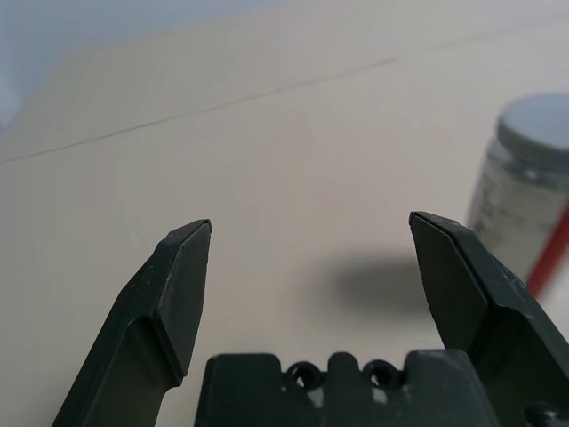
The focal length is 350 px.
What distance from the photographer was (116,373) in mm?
69

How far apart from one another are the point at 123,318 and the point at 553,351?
3.42 inches

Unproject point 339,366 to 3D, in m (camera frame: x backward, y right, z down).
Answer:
(-0.061, 0.009, 0.027)

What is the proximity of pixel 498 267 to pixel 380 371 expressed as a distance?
44mm

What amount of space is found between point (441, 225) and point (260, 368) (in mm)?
69

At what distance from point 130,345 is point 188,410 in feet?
0.434

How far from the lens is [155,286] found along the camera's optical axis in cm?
8.4

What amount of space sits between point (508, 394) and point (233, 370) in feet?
0.194

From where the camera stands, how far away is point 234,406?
0.056m

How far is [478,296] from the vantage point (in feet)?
0.261

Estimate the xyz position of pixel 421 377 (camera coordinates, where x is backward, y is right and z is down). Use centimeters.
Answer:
(-5.9, 2.3, 2.8)

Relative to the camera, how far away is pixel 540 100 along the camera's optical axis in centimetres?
14.5

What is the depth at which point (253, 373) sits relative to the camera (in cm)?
6.1

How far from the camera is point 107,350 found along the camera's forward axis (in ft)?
0.229

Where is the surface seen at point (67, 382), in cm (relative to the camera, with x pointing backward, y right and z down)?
(-20.0, -12.7, 9.6)

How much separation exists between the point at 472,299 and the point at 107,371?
8.1 cm

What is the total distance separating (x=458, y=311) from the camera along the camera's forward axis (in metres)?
0.089

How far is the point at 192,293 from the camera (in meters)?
0.102
